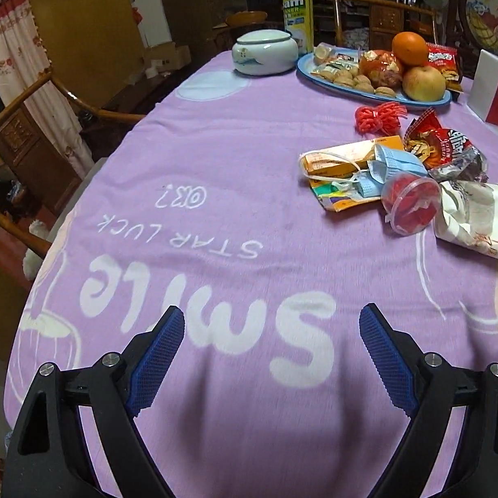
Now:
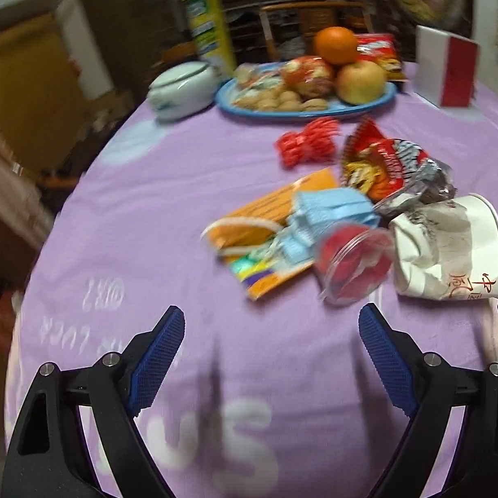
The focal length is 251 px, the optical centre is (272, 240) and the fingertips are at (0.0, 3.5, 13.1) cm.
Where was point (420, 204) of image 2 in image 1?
[460, 179]
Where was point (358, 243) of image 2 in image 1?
[419, 184]
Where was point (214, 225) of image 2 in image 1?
[307, 154]
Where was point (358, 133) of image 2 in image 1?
[421, 119]
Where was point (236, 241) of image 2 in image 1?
[322, 171]
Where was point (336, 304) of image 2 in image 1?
[394, 231]
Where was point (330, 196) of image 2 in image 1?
[399, 154]
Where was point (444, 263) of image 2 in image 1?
[472, 224]
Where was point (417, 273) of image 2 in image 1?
[454, 222]
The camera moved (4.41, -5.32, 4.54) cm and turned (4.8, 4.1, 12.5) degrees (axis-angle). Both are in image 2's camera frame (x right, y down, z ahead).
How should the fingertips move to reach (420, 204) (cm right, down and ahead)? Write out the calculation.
Match in image 1: (460, 179)
Lens distortion: too large to triangulate
Estimated depth ≈ 15.8 cm
Right of the camera ≈ 10.7 cm
Down from the camera ≈ -2.6 cm
From the fingertips = (right, down, depth) - fingertips = (10.7, -2.6, 15.8) - (0.0, 3.5, 13.1) = (10.7, -6.1, 2.7) cm
Between the fingers? no
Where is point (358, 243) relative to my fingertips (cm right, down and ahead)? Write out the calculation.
Match in image 1: (419, 184)
Lens distortion: too large to triangulate
Estimated depth ≈ 13.5 cm
Right of the camera ≈ 4.8 cm
Down from the camera ≈ 0.1 cm
From the fingertips = (right, down, depth) - fingertips = (4.8, 0.1, 13.5) - (0.0, 3.5, 13.1) = (4.8, -3.4, 0.4) cm
Between the fingers? no
